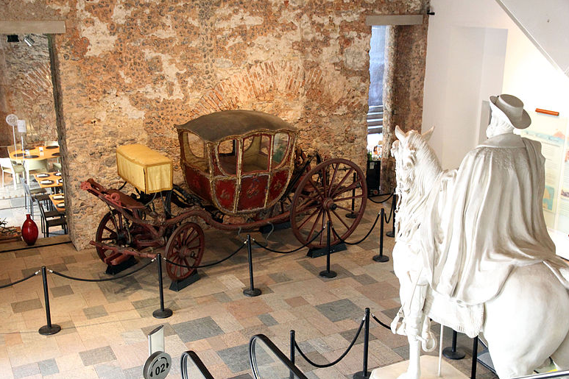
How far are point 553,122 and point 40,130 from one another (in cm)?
769

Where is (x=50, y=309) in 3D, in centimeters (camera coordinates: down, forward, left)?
(133, 670, 258)

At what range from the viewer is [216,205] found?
742 cm

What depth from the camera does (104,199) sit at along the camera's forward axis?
6.79m

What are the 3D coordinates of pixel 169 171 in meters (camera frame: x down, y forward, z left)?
(-0.20, 6.96, 1.32)

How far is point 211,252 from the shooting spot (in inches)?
323

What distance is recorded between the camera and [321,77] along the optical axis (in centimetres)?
929

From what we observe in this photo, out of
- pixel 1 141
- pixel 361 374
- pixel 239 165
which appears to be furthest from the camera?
pixel 1 141

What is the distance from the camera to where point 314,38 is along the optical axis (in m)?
9.08

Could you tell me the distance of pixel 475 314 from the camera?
4.26m

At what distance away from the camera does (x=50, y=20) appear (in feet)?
24.1

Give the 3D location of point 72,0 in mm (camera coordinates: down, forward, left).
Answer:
(-2325, 7456, 2605)

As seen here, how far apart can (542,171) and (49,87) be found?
8.05 meters

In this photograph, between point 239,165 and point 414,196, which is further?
point 239,165

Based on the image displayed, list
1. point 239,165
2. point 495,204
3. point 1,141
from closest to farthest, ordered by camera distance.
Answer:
point 495,204
point 239,165
point 1,141

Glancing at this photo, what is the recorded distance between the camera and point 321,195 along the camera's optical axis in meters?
8.06

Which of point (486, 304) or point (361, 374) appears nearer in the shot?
point (486, 304)

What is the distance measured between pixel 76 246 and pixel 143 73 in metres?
2.52

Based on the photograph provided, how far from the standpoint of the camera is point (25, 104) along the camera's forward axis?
962cm

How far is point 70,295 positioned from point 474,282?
477 centimetres

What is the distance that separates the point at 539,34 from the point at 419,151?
1399 mm

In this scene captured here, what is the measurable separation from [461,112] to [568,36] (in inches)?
209

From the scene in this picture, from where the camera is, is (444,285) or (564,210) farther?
(564,210)
